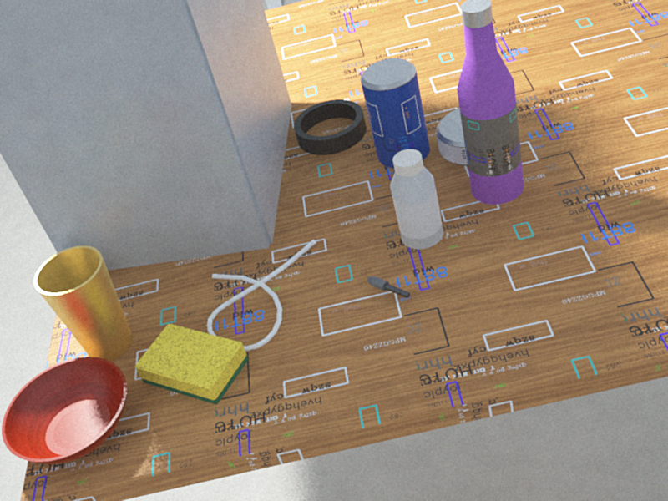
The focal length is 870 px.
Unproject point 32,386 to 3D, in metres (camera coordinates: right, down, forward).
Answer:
(-0.305, 0.137, 0.880)

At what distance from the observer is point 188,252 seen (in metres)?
1.025

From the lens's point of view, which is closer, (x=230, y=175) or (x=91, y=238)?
(x=230, y=175)

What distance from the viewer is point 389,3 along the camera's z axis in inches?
55.57

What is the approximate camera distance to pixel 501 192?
97.3cm

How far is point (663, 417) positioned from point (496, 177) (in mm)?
883

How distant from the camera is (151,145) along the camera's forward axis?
0.924m

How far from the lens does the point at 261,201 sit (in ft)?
3.272

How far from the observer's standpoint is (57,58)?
2.817 feet

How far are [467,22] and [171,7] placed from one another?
0.287m

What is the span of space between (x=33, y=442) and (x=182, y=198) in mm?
301

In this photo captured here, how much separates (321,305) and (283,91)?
1.290ft

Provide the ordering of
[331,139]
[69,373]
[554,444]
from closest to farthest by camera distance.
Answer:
[69,373] < [331,139] < [554,444]

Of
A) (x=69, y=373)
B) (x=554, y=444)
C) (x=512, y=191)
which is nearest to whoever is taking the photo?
(x=69, y=373)

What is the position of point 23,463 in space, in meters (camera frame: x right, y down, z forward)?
(-0.669, 0.459, 1.877)

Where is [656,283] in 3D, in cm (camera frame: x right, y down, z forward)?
(31.4, 3.2, 84.6)

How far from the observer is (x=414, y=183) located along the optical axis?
2.967 ft

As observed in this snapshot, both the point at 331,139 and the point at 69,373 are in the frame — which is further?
the point at 331,139

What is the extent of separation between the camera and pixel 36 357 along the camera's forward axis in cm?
212.0

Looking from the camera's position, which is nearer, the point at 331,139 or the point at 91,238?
the point at 91,238

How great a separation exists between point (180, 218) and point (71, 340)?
0.596 feet

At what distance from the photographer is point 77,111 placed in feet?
2.949

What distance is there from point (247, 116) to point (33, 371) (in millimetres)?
1338
